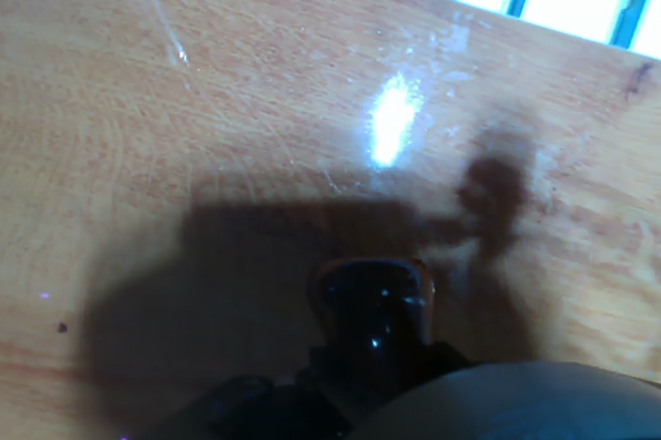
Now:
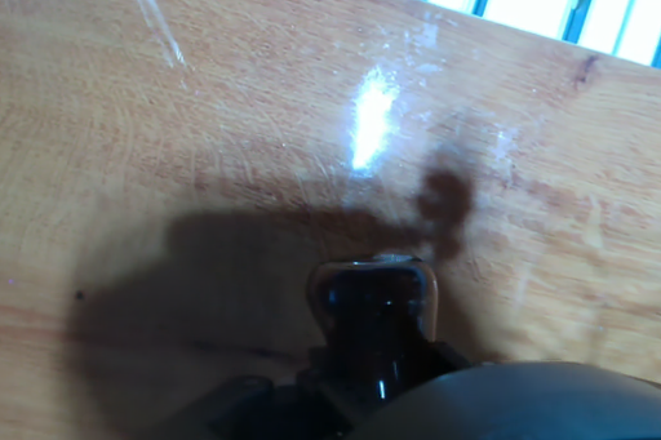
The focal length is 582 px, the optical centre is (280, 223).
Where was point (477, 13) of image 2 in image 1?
[513, 14]
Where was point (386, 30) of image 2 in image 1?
[409, 32]
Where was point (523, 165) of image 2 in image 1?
[564, 188]
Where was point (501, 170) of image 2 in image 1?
[539, 193]
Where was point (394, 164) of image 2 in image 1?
[416, 185]
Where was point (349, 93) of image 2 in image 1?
[365, 104]
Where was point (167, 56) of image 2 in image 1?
[160, 61]
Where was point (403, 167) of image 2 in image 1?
[427, 188]
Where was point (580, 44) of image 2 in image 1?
[632, 50]
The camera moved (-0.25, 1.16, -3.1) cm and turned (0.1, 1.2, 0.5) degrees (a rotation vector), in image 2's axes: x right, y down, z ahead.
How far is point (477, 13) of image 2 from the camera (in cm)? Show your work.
Match in image 1: (513, 14)
Lens distortion: small
Without the rotation = (513, 14) rotated by (-0.1, -1.2, -0.5) degrees = (497, 15)
Shift in x = 497 − 477 = 20 px
Pixels from centre = 497 − 280 = 217 px
Depth = (focal length × move right − pixels from centre × move ahead) ÷ shift = (582 × (-0.25) − 217 × (-3.1)) ÷ 20 = (-145.5 − (-672.7)) ÷ 20 = 527.2 ÷ 20 = 26.4 cm
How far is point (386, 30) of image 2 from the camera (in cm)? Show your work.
Match in image 1: (409, 32)
Lens distortion: small
Without the rotation = (409, 32) rotated by (-0.1, -1.2, -0.5) degrees = (395, 33)
Shift in x = 395 − 386 = 9 px, too small to triangulate
Depth ≈ 26.7 cm
